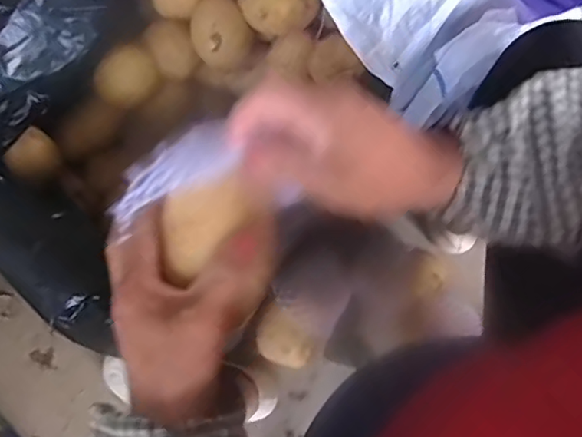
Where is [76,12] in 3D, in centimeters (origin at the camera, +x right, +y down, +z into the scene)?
(-21.8, -21.0, 57.7)

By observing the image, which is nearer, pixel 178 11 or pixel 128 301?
pixel 128 301

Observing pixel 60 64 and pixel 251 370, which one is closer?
pixel 60 64

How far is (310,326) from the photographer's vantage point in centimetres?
70.0

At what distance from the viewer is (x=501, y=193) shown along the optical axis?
272mm

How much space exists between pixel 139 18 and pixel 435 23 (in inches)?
13.43

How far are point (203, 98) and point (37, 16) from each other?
23.3 centimetres

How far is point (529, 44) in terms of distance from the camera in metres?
0.425

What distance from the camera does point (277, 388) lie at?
0.737m

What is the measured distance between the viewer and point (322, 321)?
70.1 centimetres

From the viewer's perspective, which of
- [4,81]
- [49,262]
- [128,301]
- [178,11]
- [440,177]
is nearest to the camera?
[440,177]

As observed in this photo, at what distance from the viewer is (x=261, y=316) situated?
69.4 centimetres

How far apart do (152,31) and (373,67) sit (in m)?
0.296

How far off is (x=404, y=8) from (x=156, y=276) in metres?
0.345

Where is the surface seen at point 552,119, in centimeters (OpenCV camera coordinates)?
(13.5, -5.1, 27.9)

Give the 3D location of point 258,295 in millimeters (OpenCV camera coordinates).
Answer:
(-19, 45, 335)

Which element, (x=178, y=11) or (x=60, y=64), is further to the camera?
(x=178, y=11)

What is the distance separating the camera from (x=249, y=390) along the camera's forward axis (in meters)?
0.682

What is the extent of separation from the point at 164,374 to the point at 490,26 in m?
0.410

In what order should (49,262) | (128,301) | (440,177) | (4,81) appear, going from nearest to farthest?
(440,177) < (128,301) < (49,262) < (4,81)

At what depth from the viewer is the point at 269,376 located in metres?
0.736

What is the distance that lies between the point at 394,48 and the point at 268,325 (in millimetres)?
364

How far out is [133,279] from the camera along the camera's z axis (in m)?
0.321
